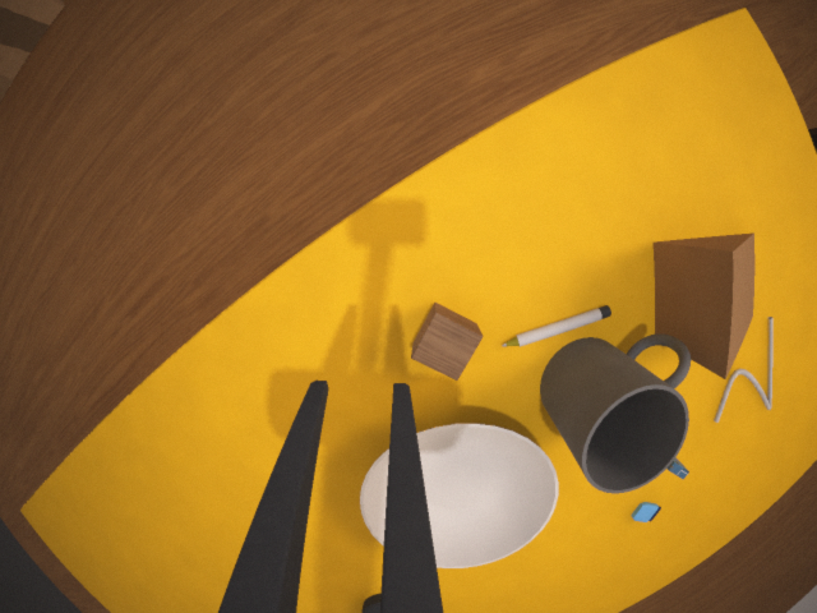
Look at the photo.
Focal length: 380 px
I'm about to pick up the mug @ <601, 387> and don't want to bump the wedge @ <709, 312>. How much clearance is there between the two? 1.5 cm
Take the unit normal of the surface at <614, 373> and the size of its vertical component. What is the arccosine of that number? 90 deg
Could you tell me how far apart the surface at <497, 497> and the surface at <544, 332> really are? 18.3 cm
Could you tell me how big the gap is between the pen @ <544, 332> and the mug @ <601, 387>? 1.3 cm
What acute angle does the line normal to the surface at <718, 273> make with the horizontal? 0 deg
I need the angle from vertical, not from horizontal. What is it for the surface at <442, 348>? 90 deg
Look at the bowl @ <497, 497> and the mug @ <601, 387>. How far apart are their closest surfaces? 2.1 cm
